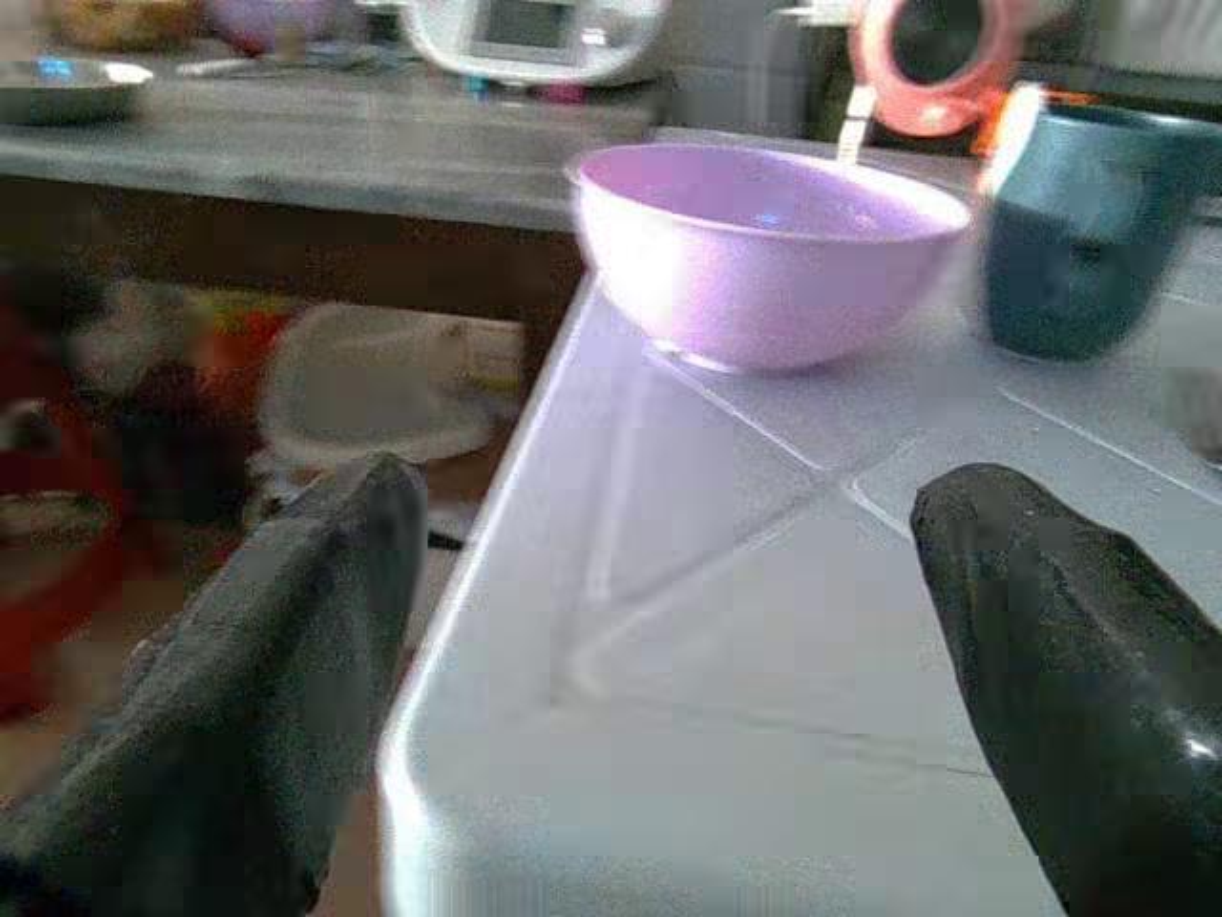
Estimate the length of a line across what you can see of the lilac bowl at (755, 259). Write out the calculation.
True size ≈ 11.7 cm
Edges: (586, 249), (936, 270)
Size in the image = √((936 − 586)² + (270 − 249)²) = 351 px
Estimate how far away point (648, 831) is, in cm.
13.0
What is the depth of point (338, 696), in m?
0.073
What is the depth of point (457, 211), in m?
0.486
